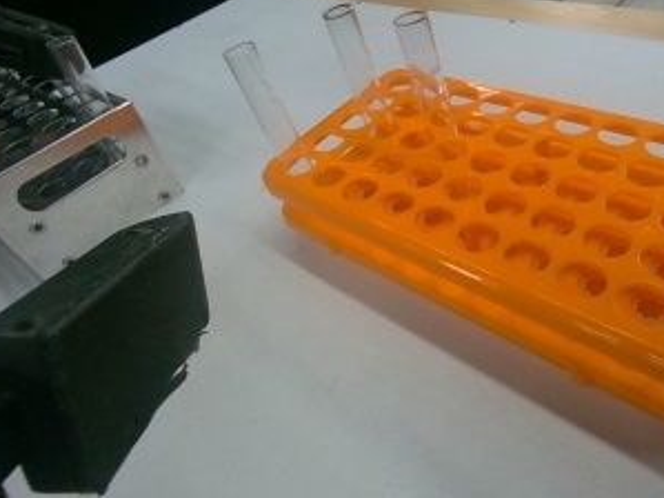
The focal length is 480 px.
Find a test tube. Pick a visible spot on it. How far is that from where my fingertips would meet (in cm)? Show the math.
Where the fingertips would meet: pixel (445, 268), depth ≈ 11.2 cm
Test tube: pixel (243, 58), depth ≈ 21.6 cm
Ahead = object depth − fingertip depth = 21.6 − 11.2 = 10.4 cm
Right of the fingertips ≈ -8.3 cm
Down from the fingertips ≈ -8.6 cm
Distance = √(ahead² + right² + down²) = √(10.4² + (-8.3)² + (-8.6)²) = 15.8 cm
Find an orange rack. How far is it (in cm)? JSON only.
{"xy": [534, 227], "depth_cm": 20.3}
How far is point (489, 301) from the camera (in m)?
0.20
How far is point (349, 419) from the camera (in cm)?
20.4
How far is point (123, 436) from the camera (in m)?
0.06
